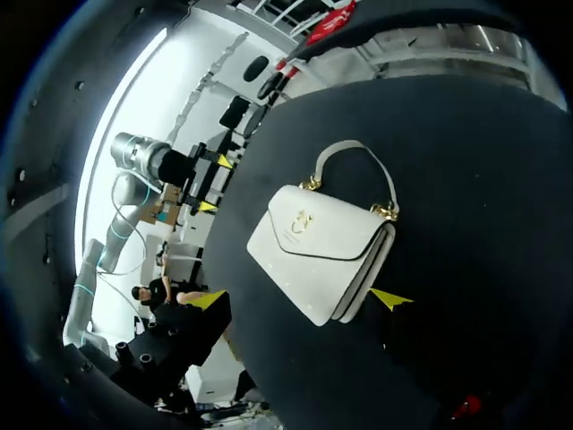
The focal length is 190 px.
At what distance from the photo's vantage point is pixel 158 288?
195.9cm

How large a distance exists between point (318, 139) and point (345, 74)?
2025mm

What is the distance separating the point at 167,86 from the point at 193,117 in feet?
2.365

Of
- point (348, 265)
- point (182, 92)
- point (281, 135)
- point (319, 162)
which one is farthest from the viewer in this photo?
point (182, 92)

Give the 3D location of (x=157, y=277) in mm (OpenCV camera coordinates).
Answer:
(-2464, 971, 2568)

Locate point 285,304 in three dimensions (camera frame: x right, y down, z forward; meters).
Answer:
(-0.020, 0.137, 0.295)

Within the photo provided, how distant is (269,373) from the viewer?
0.263m

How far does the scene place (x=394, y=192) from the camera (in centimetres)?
21.7

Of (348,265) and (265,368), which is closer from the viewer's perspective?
(348,265)

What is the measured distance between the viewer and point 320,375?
7.87 inches

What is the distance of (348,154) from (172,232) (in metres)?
2.843

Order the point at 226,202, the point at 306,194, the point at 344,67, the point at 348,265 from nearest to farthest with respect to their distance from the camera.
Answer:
the point at 348,265 → the point at 306,194 → the point at 226,202 → the point at 344,67

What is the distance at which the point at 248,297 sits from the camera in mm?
376

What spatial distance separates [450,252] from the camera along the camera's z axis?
14.8 centimetres

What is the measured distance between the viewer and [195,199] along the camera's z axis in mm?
360

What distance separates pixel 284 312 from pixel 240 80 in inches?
131.71

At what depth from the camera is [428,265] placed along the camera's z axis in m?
0.163

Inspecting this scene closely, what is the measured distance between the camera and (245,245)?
0.450 m

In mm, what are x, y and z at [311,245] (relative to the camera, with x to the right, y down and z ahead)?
(16, 27, 216)

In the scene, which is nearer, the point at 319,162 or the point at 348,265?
the point at 348,265

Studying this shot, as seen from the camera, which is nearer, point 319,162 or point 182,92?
point 319,162

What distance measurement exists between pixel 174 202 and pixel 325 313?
104.99 inches

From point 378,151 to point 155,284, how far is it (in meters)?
2.863
